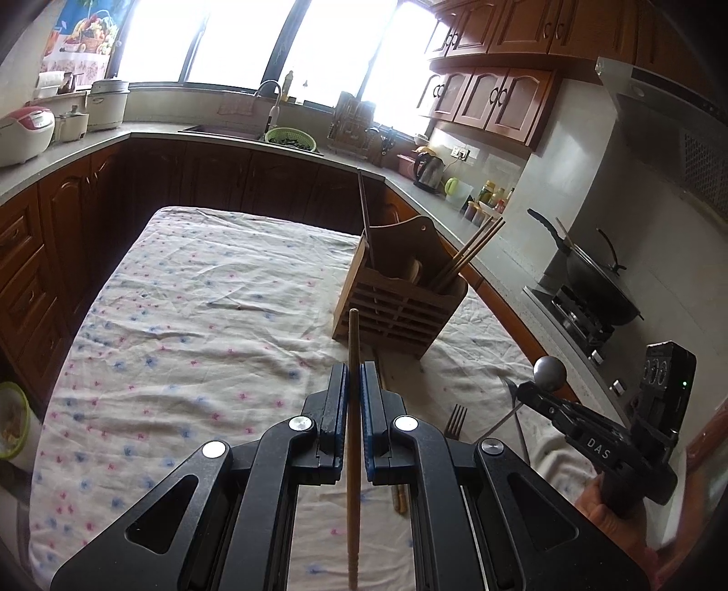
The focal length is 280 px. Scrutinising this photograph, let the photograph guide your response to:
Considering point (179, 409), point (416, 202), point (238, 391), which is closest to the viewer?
point (179, 409)

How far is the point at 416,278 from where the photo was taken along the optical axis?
0.330 m

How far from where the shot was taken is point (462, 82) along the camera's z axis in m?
1.207

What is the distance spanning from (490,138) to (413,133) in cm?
93.7

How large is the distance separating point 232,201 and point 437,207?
1027mm

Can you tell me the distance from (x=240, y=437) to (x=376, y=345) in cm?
22.8

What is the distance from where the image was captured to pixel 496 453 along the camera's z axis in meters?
0.062

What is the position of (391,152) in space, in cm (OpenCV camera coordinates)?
(28.5, -101.5, 174.7)

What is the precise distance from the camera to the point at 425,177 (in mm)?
1525

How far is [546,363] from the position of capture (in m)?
0.199

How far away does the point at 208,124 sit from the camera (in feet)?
4.670

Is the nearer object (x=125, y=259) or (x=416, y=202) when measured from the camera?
(x=125, y=259)

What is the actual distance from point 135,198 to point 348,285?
1479mm

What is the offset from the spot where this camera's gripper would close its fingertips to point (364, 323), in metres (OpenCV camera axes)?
(0.019, -0.002, 0.240)

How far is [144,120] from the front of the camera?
1246 mm

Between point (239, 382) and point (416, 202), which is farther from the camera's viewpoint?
point (416, 202)

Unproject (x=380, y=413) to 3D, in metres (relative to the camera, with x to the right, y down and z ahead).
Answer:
(0.010, 0.037, 0.085)

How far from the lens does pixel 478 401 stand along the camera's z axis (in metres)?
0.375

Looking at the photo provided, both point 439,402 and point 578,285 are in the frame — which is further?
point 578,285

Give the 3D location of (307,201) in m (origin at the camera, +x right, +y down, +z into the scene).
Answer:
(-0.228, -0.515, 1.422)

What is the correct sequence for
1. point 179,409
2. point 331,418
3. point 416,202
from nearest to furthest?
1. point 331,418
2. point 179,409
3. point 416,202

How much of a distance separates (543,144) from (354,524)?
1309 millimetres

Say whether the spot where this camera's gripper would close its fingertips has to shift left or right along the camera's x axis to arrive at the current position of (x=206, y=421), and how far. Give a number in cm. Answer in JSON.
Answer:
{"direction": "left", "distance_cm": 13.7}

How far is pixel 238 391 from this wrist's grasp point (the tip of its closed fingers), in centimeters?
19.1

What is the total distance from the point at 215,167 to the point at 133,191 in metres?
0.502

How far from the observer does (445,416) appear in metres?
0.334

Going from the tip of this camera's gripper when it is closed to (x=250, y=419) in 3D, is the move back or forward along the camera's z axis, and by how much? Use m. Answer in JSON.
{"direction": "forward", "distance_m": 0.116}
